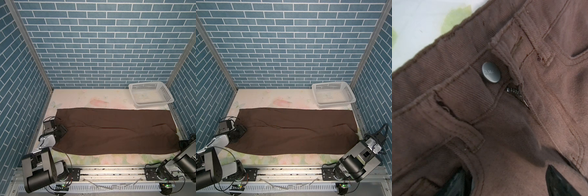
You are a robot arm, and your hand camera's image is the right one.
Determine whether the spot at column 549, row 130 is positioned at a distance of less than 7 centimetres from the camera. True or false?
False.
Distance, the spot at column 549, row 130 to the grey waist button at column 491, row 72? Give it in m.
Just about 0.08 metres.
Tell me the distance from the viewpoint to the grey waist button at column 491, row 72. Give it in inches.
Looks like 4 inches.
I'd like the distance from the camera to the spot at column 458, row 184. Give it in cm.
8 centimetres.
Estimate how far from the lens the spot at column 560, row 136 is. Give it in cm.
It's 11 centimetres away.
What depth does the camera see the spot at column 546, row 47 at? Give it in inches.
Close to 4 inches.
